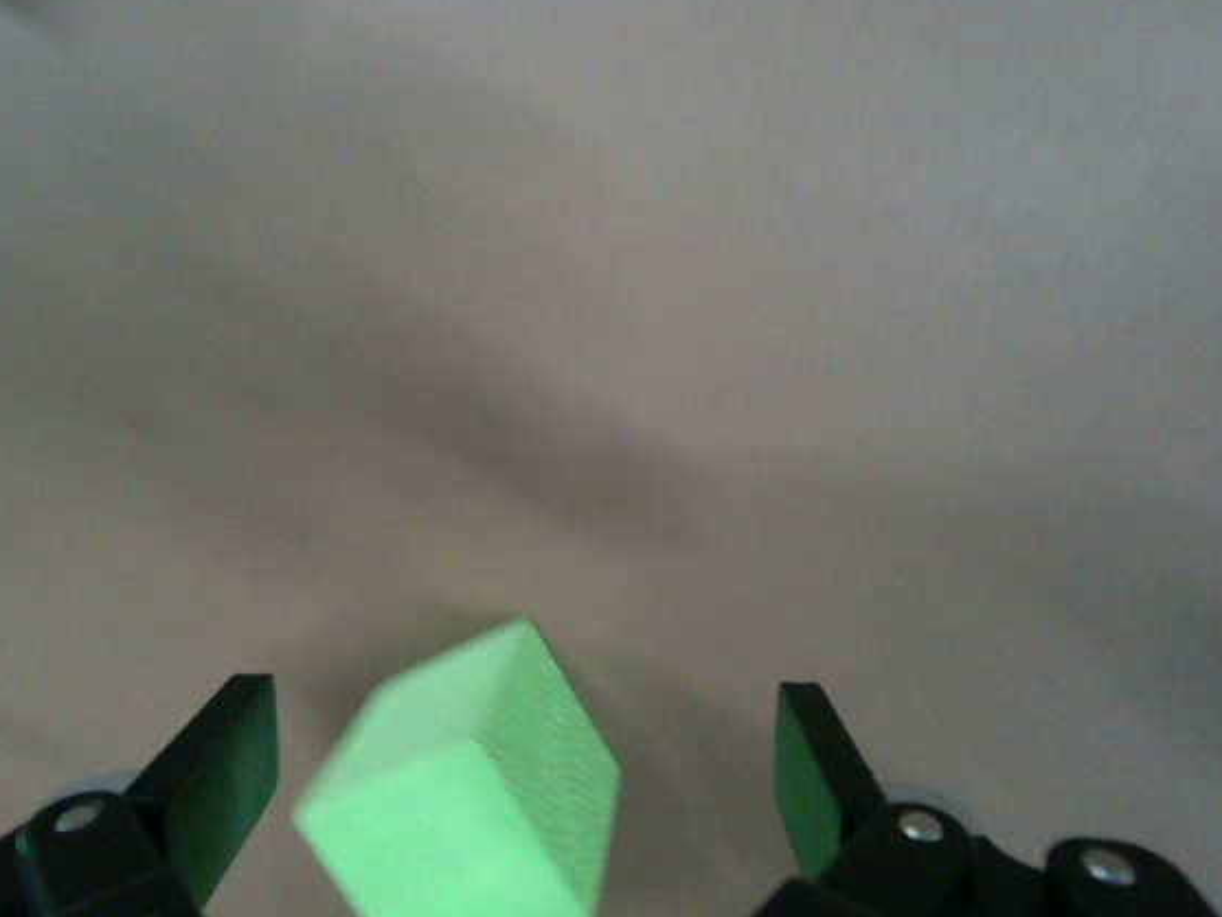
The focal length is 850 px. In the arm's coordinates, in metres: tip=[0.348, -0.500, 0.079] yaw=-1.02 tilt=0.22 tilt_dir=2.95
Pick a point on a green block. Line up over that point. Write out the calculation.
Green block: pixel (459, 804)
Going straight down, the gripper lands at: (591, 538)
Error right in the picture ≈ -0.025 m
Error up in the picture ≈ -0.045 m
Picture right, in the arm's axes = (cos(yaw), sin(yaw)) = (cos(-1.02), sin(-1.02)) = (0.523, -0.852)
Picture up, in the arm's axes = (-sin(yaw), cos(yaw)) = (0.852, 0.523)
Move = error right * picture right + error up * picture up = -0.025 * (0.523, -0.852) + (-0.045) * (0.852, 0.523) = (-0.051, -0.002) m
New position = tip + move = (0.348, -0.500) + (-0.051, -0.002) = (0.297, -0.502) m
Distance to move = sqrt((-0.051)^2 + (-0.002)^2) = 0.051 m
Lined up before the move (within 0.02 m)? 0.051 >= 0.02, so no
